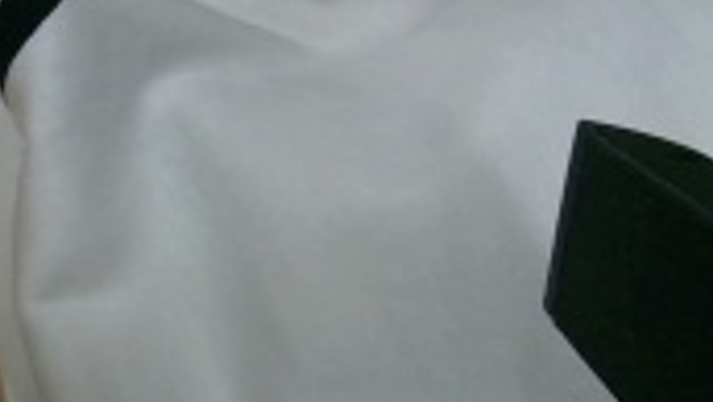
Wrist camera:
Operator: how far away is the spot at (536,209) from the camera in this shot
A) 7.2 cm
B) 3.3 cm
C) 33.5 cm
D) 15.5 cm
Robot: D
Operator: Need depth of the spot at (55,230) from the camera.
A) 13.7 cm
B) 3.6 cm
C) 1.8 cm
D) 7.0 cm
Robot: A
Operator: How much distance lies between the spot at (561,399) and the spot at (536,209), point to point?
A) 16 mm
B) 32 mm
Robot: B
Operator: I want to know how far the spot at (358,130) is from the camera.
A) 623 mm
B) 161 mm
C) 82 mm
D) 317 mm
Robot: B
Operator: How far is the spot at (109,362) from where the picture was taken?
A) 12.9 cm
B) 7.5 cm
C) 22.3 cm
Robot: A
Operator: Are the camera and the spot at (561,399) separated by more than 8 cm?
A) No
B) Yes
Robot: B
